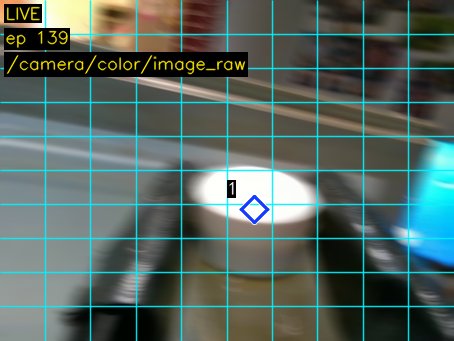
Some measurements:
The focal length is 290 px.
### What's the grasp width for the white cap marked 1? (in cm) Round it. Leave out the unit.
3

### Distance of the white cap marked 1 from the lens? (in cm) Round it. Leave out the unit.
7

